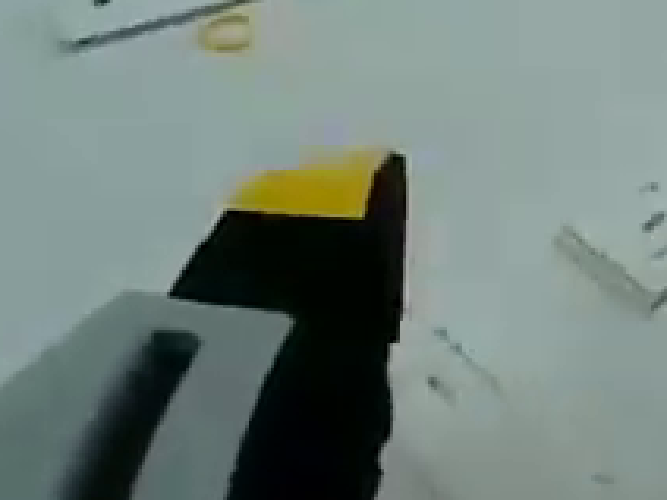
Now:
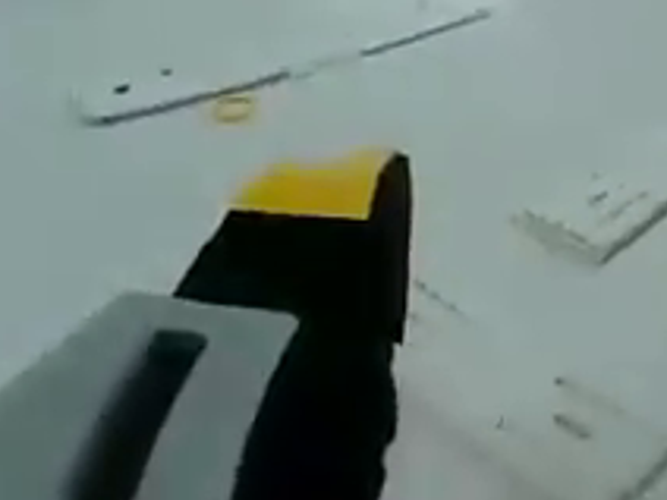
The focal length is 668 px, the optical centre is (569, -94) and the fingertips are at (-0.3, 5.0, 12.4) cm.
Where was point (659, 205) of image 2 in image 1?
out of view
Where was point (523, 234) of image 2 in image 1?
[568, 263]
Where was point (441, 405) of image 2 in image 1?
out of view
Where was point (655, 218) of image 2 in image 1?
out of view
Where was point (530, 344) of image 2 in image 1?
[572, 422]
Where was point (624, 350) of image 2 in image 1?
out of view
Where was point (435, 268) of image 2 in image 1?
[463, 315]
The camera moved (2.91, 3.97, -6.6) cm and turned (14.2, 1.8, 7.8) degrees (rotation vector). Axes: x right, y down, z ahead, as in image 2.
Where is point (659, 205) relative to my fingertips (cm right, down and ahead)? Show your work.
Match in image 1: out of view, so can't triangulate
Depth by eye: about 24.8 cm
Right of the camera: about 3.6 cm
Down from the camera: about 12.1 cm
Offset = (right, down, depth) - fingertips = (3.6, 12.1, 24.8) - (-0.3, 5.0, 12.4) = (3.9, 7.1, 12.4) cm
Between the fingers? no
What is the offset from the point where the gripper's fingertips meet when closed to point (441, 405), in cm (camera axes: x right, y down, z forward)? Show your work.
Match in image 1: out of view, so can't triangulate
Depth by eye: about 13.8 cm
Right of the camera: about -3.4 cm
Down from the camera: about 13.3 cm
Offset = (right, down, depth) - fingertips = (-3.4, 13.3, 13.8) - (-0.3, 5.0, 12.4) = (-3.1, 8.3, 1.4) cm
Between the fingers? no
